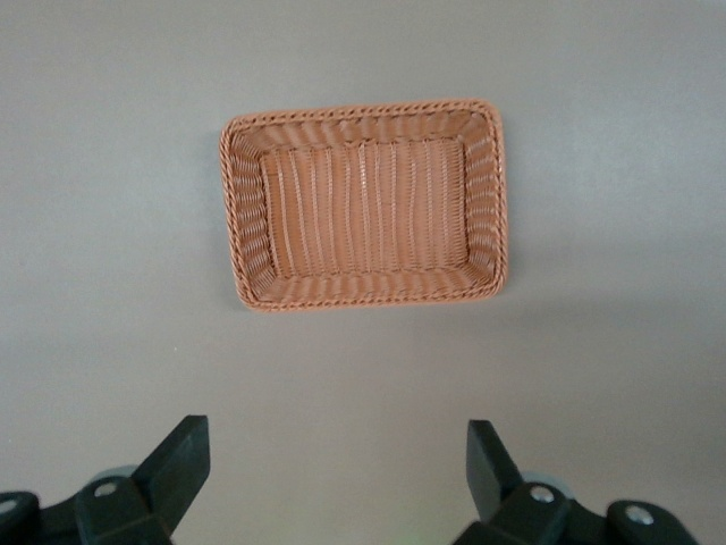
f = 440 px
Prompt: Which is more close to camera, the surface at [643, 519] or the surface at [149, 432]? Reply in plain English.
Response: Checking the surface at [643, 519] against the surface at [149, 432], the one with less depth is the surface at [643, 519].

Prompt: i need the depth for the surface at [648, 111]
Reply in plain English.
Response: The distance from the camera to the surface at [648, 111] comes out to 58.2 cm.

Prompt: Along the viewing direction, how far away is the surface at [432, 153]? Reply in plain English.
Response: The z-distance from the camera to the surface at [432, 153] is 58.7 cm.

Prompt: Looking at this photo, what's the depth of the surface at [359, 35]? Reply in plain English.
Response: From the lens, the surface at [359, 35] is about 57.2 cm away.

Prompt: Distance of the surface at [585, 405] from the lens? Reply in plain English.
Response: Along the camera's viewing axis, the surface at [585, 405] is 64.1 cm out.

